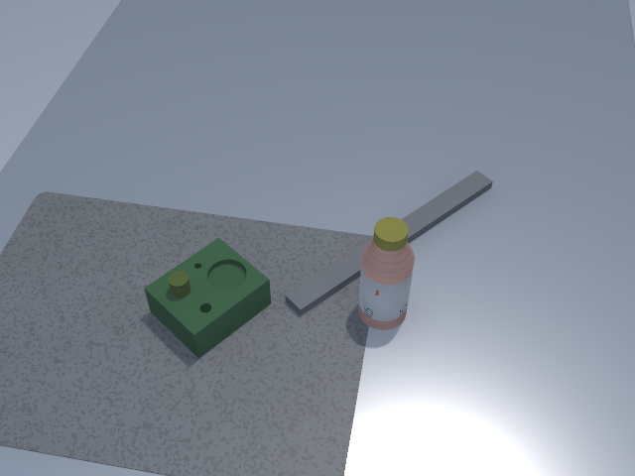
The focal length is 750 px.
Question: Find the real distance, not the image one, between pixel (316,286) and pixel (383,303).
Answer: 0.085 m

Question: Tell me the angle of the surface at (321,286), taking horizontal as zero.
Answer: 0°

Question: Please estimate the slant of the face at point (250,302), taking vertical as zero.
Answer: 0°

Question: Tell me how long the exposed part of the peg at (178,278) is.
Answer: 0.018 m

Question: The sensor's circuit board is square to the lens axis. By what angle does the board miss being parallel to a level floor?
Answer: 42°

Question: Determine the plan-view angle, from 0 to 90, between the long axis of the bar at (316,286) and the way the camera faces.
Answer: 50°

